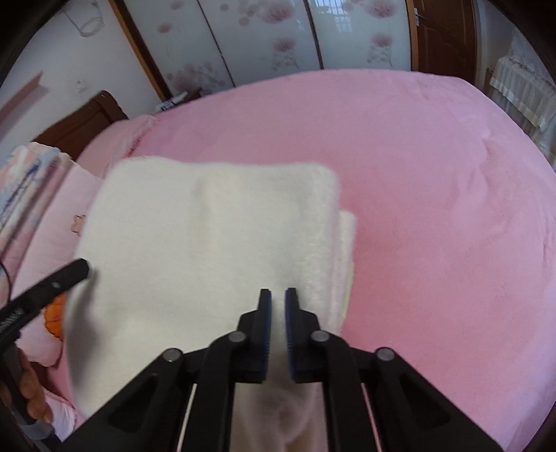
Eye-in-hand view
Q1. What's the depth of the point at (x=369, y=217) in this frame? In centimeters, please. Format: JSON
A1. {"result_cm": 28.2}

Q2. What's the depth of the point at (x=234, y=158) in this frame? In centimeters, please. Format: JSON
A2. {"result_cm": 45.4}

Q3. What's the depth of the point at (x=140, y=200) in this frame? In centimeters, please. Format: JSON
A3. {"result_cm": 19.6}

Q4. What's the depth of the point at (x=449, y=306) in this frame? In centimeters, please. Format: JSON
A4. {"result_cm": 18.5}

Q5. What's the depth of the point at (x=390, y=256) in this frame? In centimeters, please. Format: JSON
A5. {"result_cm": 24.4}

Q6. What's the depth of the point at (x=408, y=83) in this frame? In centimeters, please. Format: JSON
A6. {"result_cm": 51.8}

